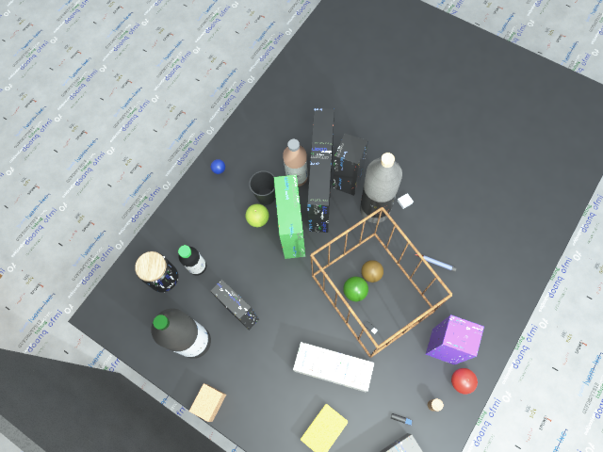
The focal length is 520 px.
**Which is the more faraway one, the box seen at (454,340) or point (349,165)?**
point (349,165)

**From the bottle seen at (296,161), how far is point (297,23)? (in metres) Roughly is fine. Number only.**
1.4

**Judge whether the bottle seen at (296,161) lies more than 0.7 m away from the camera.**
Yes.

**Quick one: point (492,397) nearer the lens than point (297,23)?**
Yes.

